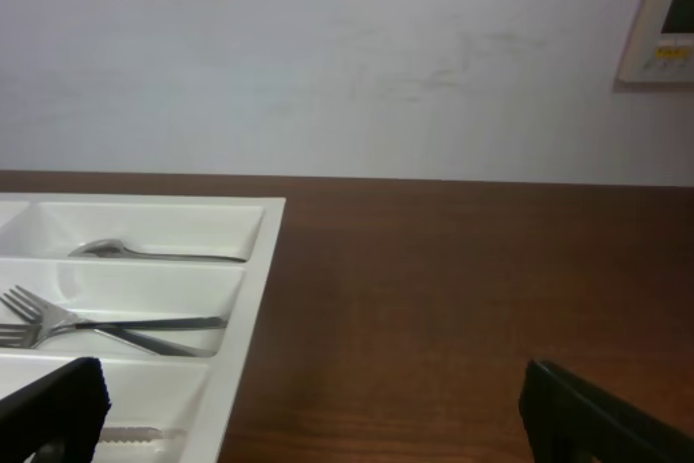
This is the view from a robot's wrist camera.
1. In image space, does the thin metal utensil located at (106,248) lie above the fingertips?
Yes
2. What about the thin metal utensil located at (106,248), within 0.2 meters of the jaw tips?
No
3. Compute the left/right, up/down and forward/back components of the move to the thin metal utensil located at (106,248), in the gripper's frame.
0.209 meters to the left, then 0.138 meters down, then 0.316 meters forward
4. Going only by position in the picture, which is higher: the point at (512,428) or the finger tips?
The finger tips
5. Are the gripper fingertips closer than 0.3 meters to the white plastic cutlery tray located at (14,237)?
No
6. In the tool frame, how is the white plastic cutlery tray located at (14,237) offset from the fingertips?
0.289 meters to the left, then 0.117 meters down, then 0.300 meters forward
